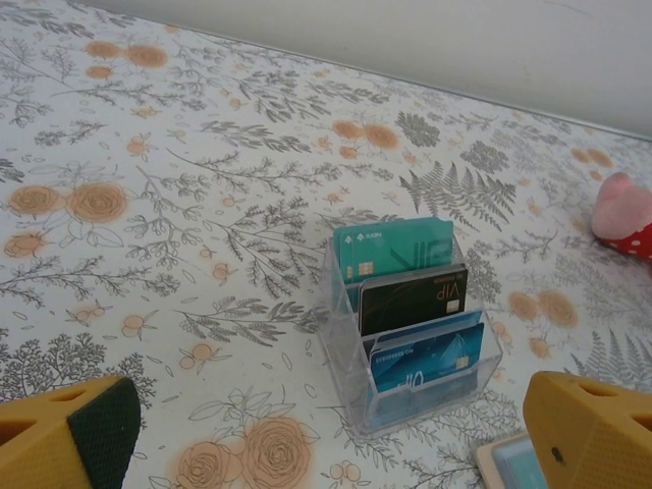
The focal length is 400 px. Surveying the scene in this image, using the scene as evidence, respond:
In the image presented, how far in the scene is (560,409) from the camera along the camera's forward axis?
0.080 metres

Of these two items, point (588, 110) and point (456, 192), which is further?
point (588, 110)

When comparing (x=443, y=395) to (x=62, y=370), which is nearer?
(x=62, y=370)

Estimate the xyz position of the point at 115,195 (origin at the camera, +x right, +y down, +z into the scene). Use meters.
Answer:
(-0.160, -0.038, 0.309)

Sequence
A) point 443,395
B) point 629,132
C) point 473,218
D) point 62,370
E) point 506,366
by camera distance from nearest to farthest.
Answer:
point 62,370 < point 443,395 < point 506,366 < point 473,218 < point 629,132

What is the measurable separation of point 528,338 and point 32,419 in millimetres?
360

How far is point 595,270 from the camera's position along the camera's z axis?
16.68 inches

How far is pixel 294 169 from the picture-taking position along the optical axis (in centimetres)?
38.1

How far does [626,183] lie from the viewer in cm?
43.1

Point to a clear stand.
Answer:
(408,336)

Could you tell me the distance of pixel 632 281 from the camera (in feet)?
1.412

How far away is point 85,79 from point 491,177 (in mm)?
438

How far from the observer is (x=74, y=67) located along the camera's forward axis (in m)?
0.377

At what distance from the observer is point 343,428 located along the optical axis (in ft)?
0.843

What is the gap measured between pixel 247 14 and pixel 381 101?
0.692 feet

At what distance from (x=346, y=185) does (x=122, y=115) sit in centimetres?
21.5

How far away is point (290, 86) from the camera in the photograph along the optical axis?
459mm

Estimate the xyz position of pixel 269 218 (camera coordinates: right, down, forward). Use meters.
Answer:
(-0.044, -0.022, 0.339)
